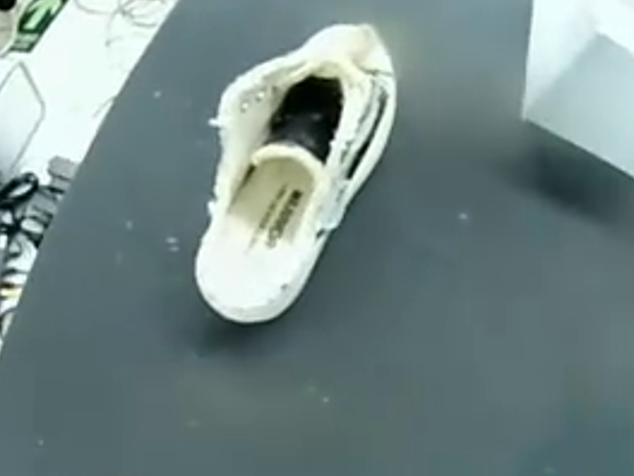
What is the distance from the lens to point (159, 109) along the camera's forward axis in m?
0.41

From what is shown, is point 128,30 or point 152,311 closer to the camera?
point 152,311

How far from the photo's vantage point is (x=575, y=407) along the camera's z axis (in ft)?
1.22

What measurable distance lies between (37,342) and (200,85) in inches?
9.94

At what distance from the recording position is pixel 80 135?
3.695 feet

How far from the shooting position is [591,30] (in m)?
0.35

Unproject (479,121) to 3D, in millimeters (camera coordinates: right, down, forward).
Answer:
(151, -114, 457)

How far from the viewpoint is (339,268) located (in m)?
0.39

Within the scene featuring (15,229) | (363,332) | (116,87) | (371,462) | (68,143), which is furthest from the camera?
(116,87)

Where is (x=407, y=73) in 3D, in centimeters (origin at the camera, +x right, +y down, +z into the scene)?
(8.4, -15.9, 46.4)

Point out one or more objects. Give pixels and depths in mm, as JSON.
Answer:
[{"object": "shoe", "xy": [298, 169], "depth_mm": 351}]

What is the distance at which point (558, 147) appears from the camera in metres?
0.46

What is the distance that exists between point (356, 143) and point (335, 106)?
32mm

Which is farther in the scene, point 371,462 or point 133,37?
point 133,37

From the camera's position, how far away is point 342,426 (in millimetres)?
344

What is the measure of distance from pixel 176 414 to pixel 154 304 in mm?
82

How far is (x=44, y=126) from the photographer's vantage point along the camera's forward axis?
43.91 inches

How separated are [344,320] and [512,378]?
14.5 centimetres
